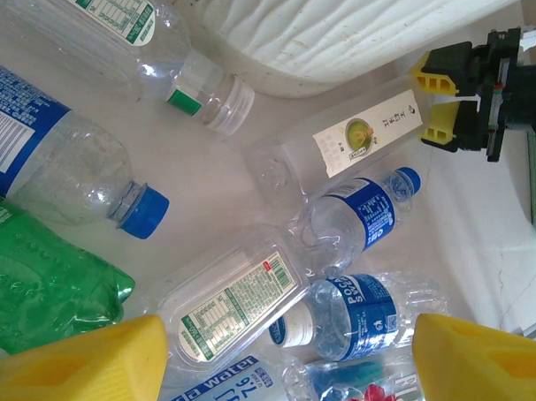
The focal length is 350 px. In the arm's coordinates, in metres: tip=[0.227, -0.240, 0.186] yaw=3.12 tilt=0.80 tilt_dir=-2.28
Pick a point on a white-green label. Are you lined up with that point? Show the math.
White-green label: pixel (213, 325)
Going straight down, the gripper lands at: (174, 292)
Gap right in the picture: about 0.020 m
Gap up in the picture: about -0.019 m
Picture right, in the arm's axes = (cos(yaw), sin(yaw)) = (cos(3.12), sin(3.12)) = (-1.000, 0.022)
Picture up, in the arm's axes = (-sin(yaw), cos(yaw)) = (-0.022, -1.000)
Move = gap right * picture right + gap up * picture up = 0.020 * (-1.000, 0.022) + (-0.019) * (-0.022, -1.000) = (-0.020, 0.019) m
Goal = tip + move = (0.227, -0.240) + (-0.020, 0.019) = (0.207, -0.221) m
Distance to move = sqrt((-0.020)^2 + 0.019^2) = 0.028 m
Lined up (within 0.02 m)? 0.028 >= 0.02, so no
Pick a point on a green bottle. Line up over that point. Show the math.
Green bottle: pixel (62, 292)
Going straight down, the gripper lands at: (174, 292)
Gap right in the picture: about -0.053 m
Gap up in the picture: about 0.004 m
Picture right, in the arm's axes = (cos(yaw), sin(yaw)) = (cos(3.12), sin(3.12)) = (-1.000, 0.022)
Picture up, in the arm's axes = (-sin(yaw), cos(yaw)) = (-0.022, -1.000)
Move = gap right * picture right + gap up * picture up = -0.053 * (-1.000, 0.022) + 0.004 * (-0.022, -1.000) = (0.053, -0.005) m
Goal = tip + move = (0.227, -0.240) + (0.053, -0.005) = (0.280, -0.245) m
Distance to move = sqrt(0.053^2 + (-0.005)^2) = 0.053 m
Lined up to begin with (within 0.02 m)? 0.053 >= 0.02, so no
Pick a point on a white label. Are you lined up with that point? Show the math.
White label: pixel (355, 138)
Going straight down, the gripper lands at: (174, 292)
Gap right in the picture: about 0.131 m
Gap up in the picture: about 0.107 m
Picture right, in the arm's axes = (cos(yaw), sin(yaw)) = (cos(3.12), sin(3.12)) = (-1.000, 0.022)
Picture up, in the arm's axes = (-sin(yaw), cos(yaw)) = (-0.022, -1.000)
Move = gap right * picture right + gap up * picture up = 0.131 * (-1.000, 0.022) + 0.107 * (-0.022, -1.000) = (-0.133, -0.104) m
Goal = tip + move = (0.227, -0.240) + (-0.133, -0.104) = (0.094, -0.344) m
Distance to move = sqrt((-0.133)^2 + (-0.104)^2) = 0.169 m
Lined up (within 0.02 m)? 0.169 >= 0.02, so no
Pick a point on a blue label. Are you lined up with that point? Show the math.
Blue label: pixel (366, 297)
Going straight down, the gripper lands at: (174, 292)
Gap right in the picture: about 0.138 m
Gap up in the picture: about -0.012 m
Picture right, in the arm's axes = (cos(yaw), sin(yaw)) = (cos(3.12), sin(3.12)) = (-1.000, 0.022)
Picture up, in the arm's axes = (-sin(yaw), cos(yaw)) = (-0.022, -1.000)
Move = gap right * picture right + gap up * picture up = 0.138 * (-1.000, 0.022) + (-0.012) * (-0.022, -1.000) = (-0.138, 0.015) m
Goal = tip + move = (0.227, -0.240) + (-0.138, 0.015) = (0.089, -0.225) m
Distance to move = sqrt((-0.138)^2 + 0.015^2) = 0.139 m
Lined up (within 0.02 m)? 0.139 >= 0.02, so no
